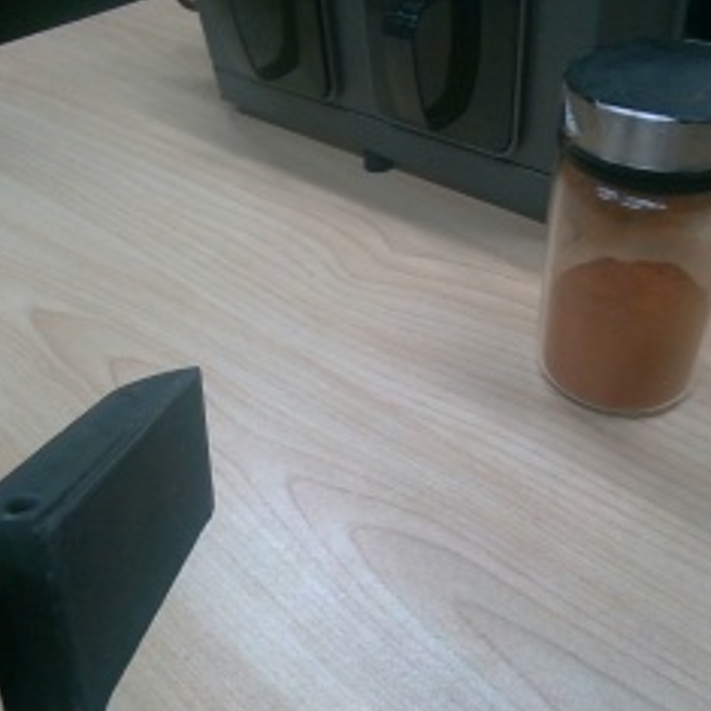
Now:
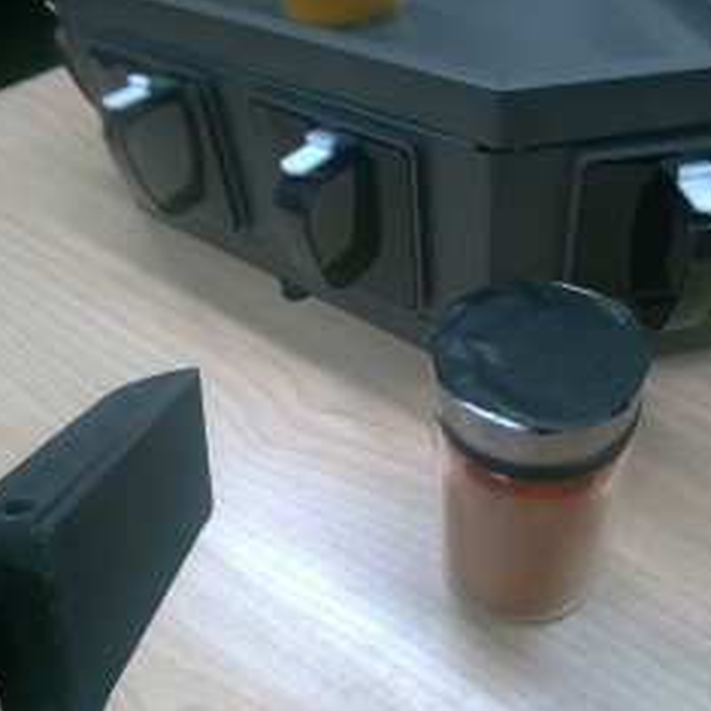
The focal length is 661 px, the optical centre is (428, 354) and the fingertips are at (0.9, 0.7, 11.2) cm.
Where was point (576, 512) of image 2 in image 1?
[696, 255]
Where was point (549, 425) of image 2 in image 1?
[688, 117]
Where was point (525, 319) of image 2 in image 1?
[652, 57]
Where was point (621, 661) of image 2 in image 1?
out of view
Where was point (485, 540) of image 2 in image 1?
[600, 296]
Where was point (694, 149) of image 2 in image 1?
out of view
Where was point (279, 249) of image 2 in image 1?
[368, 114]
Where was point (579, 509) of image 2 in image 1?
[699, 251]
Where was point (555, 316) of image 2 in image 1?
[681, 55]
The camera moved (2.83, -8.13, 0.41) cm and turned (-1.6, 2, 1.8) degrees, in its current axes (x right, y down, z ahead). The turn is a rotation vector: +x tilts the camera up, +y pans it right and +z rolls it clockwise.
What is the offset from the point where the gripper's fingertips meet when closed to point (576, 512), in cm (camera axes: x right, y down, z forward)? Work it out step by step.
Match in image 1: (696, 255)
Lens distortion: small
Without the rotation = (696, 255) rotated by (1.6, -2, -1.8) degrees = (667, 230)
Parallax in y = 230 − 512 = -282 px
Pixels from centre = 230 − 354 = -124 px
Depth = (focal length × move down − pixels from centre × move ahead) / parallax = (661 × (-8.13) − (-124) × 0.41) / (-282) = (-5373.93 − (-50.84)) / (-282) = -5323.09 / (-282) = 18.9 cm
Right of the camera = (x − centre x) × depth / focal length = (576 − 428) × 18.9 / 661 = 4.2 cm
Down from the camera = (y − centre y) × depth / focal length = (512 − 354) × 18.9 / 661 = 4.5 cm
From the fingertips = (right, down, depth) − fingertips = (4.2, 4.5, 18.9) − (0.9, 0.7, 11.2) = (3.3, 3.8, 7.7) cm
Is that point where the fingertips would close? no
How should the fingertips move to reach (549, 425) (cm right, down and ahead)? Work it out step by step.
Match in image 1: (688, 117)
Lens distortion: small
Without the rotation = (688, 117) rotated by (1.6, -2, -1.8) degrees = (656, 91)
Parallax in y = 91 − 425 = -334 px
Pixels from centre = 91 − 354 = -263 px
Depth = (focal length × move down − pixels from centre × move ahead) / parallax = (661 × (-8.13) − (-263) × 0.41) / (-334) = (-5373.93 − (-107.83)) / (-334) = -5266.1 / (-334) = 15.8 cm
Right of the camera = (x − centre x) × depth / focal length = (549 − 428) × 15.8 / 661 = 2.9 cm
Down from the camera = (y − centre y) × depth / focal length = (425 − 354) × 15.8 / 661 = 1.7 cm
From the fingertips = (right, down, depth) − fingertips = (2.9, 1.7, 15.8) − (0.9, 0.7, 11.2) = (2.0, 1.0, 4.6) cm
Is that point where the fingertips would close? no
